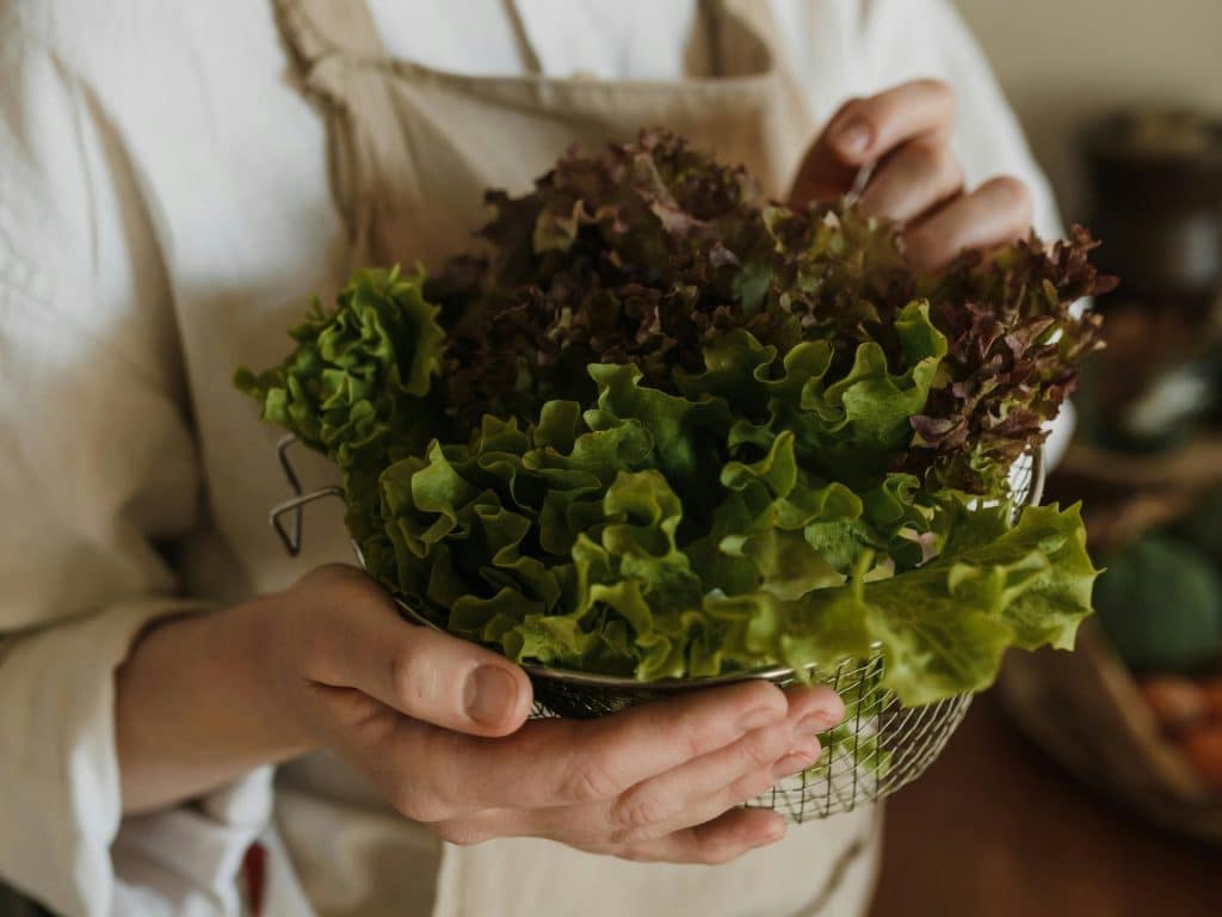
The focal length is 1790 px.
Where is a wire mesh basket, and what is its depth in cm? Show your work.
Position in the image: (851, 748)
Endpoints: (276, 533), (943, 742)
Span in pixels = sqrt((943 - 276)^2 + (742 - 533)^2) = 699 px
True span: about 21.4 cm
Distance = focal length * true span / span in pixels = 1790 * 21.4 / 699 = 54.8 cm
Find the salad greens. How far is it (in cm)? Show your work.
Position in the image: (702, 434)
Endpoints: (238, 377), (1074, 512)
Span in pixels = sqrt((1074 - 238)^2 + (512 - 377)^2) = 847 px
True span: about 23.4 cm
Distance = focal length * true span / span in pixels = 1790 * 23.4 / 847 = 49.5 cm
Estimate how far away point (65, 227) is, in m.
0.581
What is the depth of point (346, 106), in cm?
60.6
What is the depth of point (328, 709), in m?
0.522
